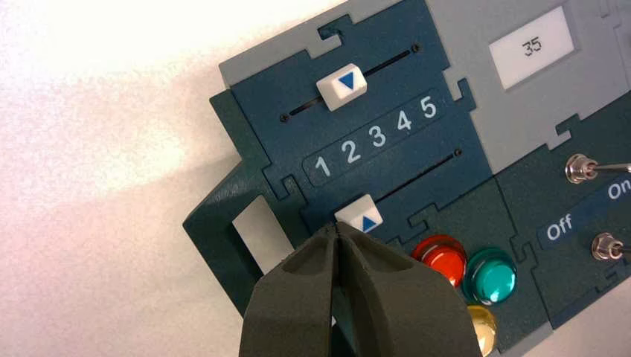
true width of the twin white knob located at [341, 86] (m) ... 0.013
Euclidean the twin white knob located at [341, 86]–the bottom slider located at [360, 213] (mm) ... 58
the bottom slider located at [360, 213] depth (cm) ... 15.1
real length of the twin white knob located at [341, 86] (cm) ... 1.9
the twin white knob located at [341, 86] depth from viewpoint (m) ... 0.132
